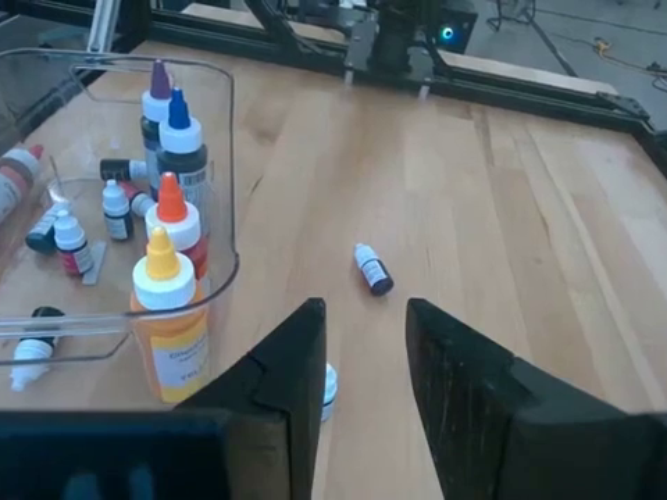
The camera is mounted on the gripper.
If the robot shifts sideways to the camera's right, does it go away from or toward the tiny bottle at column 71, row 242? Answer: Away from
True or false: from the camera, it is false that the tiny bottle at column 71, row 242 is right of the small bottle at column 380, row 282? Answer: True
